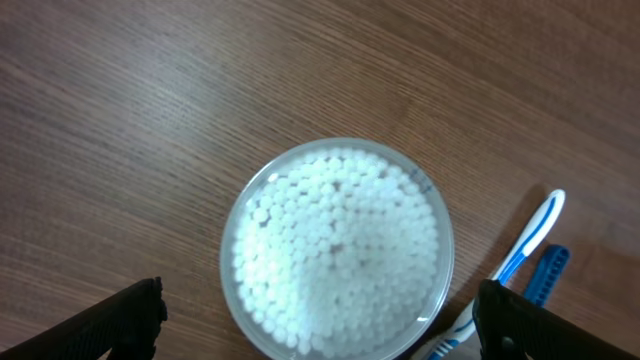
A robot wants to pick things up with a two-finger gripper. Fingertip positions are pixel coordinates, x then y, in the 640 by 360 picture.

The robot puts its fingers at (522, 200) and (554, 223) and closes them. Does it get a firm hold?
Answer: Yes

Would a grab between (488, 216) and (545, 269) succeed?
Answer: No

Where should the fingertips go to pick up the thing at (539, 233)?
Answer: [[489, 289], [559, 177]]

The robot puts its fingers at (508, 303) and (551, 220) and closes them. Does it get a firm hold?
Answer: No

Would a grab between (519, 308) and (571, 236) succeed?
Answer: Yes

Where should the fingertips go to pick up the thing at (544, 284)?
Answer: [[523, 311], [562, 227]]

